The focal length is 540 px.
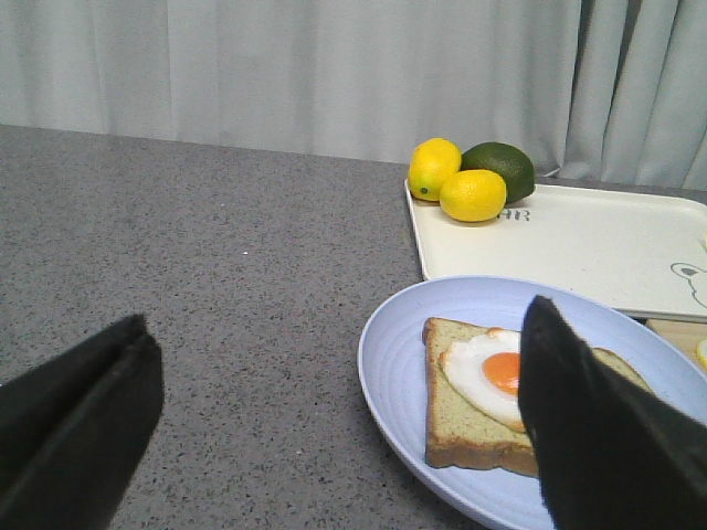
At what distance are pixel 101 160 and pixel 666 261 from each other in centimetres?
63.4

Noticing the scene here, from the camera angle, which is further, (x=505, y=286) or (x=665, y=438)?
(x=505, y=286)

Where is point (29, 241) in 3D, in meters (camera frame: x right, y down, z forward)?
(-0.281, 0.001, 0.473)

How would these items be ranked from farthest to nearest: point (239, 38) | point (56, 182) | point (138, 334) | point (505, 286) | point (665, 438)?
point (239, 38), point (56, 182), point (505, 286), point (138, 334), point (665, 438)

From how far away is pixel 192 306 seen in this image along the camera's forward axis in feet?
1.356

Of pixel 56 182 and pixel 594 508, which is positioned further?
pixel 56 182

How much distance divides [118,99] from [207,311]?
420 mm

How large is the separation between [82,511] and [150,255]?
42.1cm

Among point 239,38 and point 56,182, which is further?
point 239,38

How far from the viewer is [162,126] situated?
71.8 cm

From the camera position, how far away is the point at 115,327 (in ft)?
0.288

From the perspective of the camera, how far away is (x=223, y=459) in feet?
0.971

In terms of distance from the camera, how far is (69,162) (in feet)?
2.068

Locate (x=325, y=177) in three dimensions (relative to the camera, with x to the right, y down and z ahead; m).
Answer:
(-0.036, -0.079, 0.671)

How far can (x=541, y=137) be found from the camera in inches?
29.02

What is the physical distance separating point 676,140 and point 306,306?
0.591 meters

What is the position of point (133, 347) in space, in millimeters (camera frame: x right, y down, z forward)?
(-35, 17, 87)

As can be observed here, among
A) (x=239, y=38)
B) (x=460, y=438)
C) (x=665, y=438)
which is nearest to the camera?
(x=665, y=438)

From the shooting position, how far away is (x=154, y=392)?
9.5 centimetres

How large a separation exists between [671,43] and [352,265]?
51.8 centimetres

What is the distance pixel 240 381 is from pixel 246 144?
44.8 cm

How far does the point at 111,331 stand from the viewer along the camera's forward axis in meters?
0.086

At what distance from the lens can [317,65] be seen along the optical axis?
0.684m
